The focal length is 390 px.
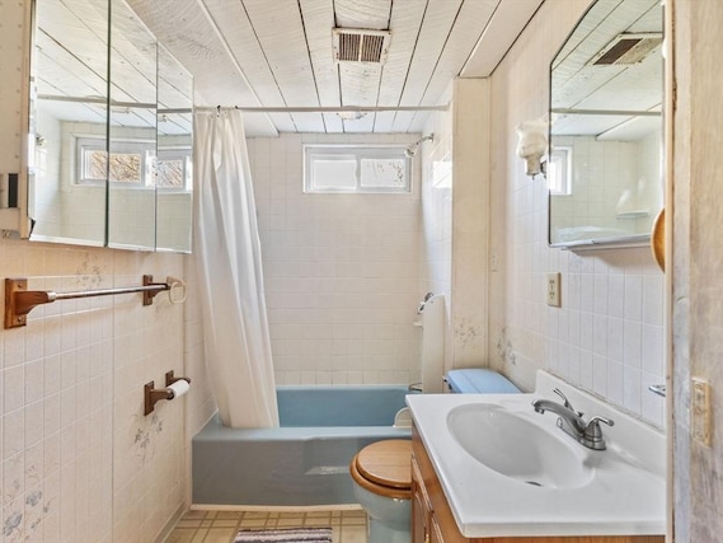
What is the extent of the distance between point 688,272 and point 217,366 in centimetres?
200

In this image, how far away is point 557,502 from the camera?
0.72 m

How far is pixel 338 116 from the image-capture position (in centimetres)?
251

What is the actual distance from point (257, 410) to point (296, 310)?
901mm

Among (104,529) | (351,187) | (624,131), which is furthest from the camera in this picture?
(351,187)

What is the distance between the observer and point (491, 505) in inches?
27.8

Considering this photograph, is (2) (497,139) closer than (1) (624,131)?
No

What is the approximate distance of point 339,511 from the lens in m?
1.98

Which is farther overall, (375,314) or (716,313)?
(375,314)

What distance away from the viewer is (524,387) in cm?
154

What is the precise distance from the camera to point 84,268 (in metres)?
1.23

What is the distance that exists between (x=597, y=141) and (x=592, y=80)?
0.18 m

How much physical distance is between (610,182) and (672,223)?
0.56 m

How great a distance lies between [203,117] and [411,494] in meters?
2.00

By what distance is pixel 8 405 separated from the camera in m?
0.96

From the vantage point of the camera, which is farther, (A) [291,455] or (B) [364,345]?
(B) [364,345]

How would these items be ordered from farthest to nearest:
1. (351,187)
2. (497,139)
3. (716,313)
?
(351,187) → (497,139) → (716,313)

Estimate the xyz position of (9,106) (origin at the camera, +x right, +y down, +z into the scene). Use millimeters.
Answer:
(-828, -388, 908)

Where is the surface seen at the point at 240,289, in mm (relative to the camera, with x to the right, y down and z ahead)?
(-636, 94, 2034)

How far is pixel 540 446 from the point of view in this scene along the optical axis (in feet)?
3.54

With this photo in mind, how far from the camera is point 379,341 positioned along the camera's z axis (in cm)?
286

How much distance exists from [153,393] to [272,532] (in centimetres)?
89

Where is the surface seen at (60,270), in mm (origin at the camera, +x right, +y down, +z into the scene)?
(-878, -3, 1125)
